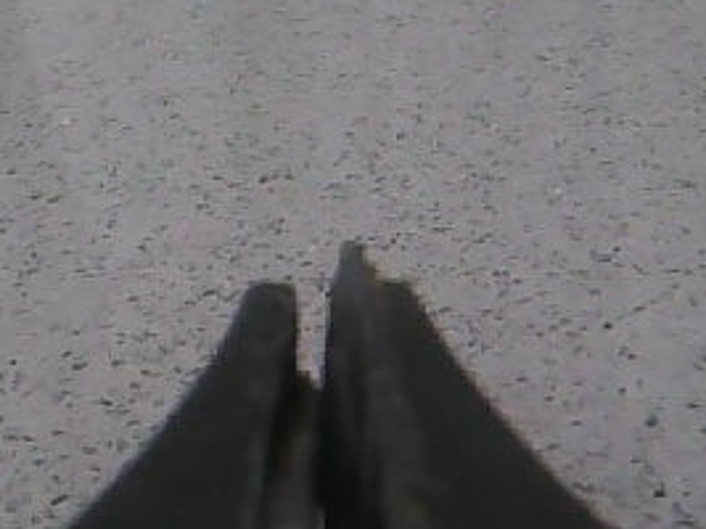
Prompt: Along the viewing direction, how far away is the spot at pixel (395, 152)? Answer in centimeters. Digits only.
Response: 37.3

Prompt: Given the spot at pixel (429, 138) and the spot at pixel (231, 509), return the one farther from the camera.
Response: spot at pixel (429, 138)

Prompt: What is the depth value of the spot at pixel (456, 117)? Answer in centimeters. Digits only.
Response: 39.0

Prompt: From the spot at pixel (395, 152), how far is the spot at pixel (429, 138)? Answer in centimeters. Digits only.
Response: 1.3

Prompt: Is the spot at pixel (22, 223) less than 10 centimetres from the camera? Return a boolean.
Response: False

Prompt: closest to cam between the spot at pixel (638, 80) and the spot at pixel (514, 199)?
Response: spot at pixel (514, 199)

